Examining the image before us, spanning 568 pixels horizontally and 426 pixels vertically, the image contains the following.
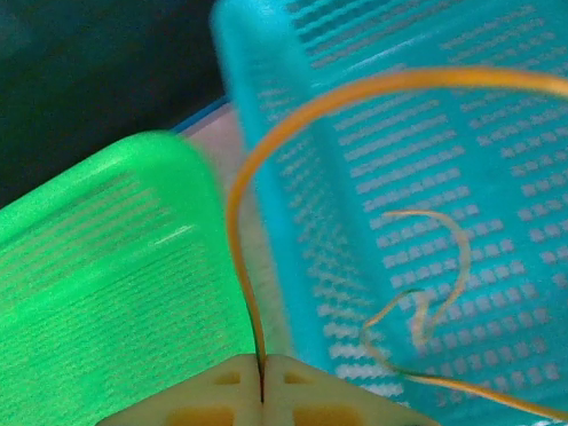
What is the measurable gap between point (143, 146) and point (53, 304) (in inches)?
7.70

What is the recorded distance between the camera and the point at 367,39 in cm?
36.5

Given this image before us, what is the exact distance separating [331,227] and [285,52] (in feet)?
0.49

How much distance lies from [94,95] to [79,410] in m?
0.27

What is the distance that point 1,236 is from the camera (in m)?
0.34

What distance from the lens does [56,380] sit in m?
0.37

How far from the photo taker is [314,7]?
336mm

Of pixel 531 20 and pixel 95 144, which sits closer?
pixel 531 20

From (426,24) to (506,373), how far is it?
0.26 m

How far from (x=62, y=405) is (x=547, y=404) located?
0.35 metres

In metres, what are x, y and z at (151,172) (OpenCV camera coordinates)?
(-0.096, -0.030, 0.321)

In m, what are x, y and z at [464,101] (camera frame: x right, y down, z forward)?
(0.131, -0.082, 0.334)

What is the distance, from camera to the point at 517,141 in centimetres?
31.1

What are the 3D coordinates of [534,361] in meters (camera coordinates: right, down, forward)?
(0.143, 0.085, 0.263)

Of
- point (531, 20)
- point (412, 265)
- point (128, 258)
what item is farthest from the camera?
point (128, 258)

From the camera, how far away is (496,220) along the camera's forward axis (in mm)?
298

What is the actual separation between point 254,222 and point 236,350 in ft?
0.32

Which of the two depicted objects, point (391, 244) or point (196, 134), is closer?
point (391, 244)

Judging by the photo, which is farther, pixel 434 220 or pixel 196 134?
pixel 196 134

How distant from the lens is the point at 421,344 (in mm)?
287

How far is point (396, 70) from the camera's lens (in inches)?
14.33

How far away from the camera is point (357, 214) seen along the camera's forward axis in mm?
333

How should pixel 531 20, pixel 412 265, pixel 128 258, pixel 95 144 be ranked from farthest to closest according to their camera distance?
pixel 95 144 > pixel 128 258 > pixel 531 20 > pixel 412 265
